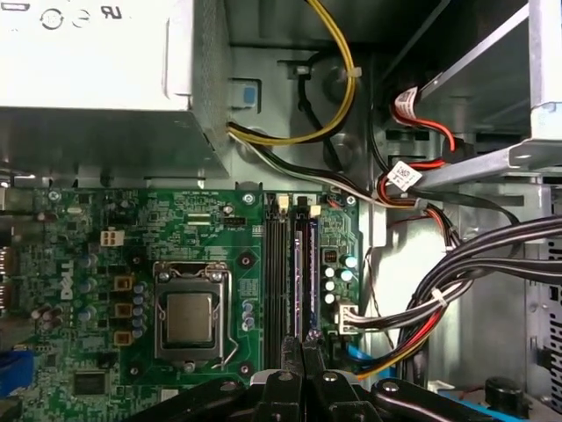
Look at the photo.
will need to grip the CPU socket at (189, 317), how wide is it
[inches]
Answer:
1.8
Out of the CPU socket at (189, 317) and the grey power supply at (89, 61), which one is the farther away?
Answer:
CPU socket
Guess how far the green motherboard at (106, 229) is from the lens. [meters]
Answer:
0.238
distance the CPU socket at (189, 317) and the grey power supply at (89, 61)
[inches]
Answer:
6.9
